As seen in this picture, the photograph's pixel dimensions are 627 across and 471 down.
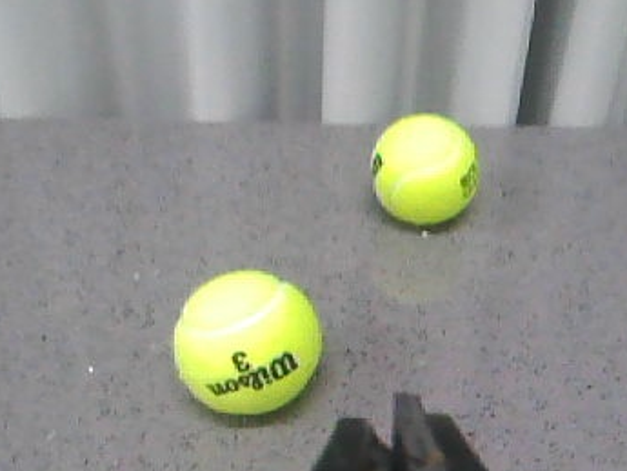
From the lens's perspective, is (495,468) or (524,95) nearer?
(495,468)

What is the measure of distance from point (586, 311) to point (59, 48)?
1.337ft

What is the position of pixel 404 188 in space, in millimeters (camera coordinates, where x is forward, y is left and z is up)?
(530, -54, 28)

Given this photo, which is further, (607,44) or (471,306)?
(607,44)

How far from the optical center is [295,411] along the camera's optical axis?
0.435m

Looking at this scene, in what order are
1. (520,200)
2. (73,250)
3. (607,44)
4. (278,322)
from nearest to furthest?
(278,322)
(73,250)
(520,200)
(607,44)

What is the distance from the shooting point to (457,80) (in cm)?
67.1

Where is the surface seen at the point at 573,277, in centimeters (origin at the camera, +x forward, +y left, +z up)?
(52.1, -15.5, -2.5)

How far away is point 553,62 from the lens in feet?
2.168

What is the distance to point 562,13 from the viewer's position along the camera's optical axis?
638 millimetres

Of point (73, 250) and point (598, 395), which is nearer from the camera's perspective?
point (598, 395)

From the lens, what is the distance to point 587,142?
2.137ft

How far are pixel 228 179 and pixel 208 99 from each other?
8.8 cm

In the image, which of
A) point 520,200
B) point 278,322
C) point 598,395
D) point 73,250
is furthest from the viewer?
point 520,200

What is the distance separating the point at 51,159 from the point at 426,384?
1.041 ft

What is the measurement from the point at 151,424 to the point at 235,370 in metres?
0.062

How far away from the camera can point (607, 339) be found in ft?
1.565

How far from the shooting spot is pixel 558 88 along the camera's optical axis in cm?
66.6

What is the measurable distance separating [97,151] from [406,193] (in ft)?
0.755

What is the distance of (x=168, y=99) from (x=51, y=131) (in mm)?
85

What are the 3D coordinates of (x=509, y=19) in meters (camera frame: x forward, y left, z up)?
(0.627, -0.139, 0.152)

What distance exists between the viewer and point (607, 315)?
493 mm

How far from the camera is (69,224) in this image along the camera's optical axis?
56.3 cm
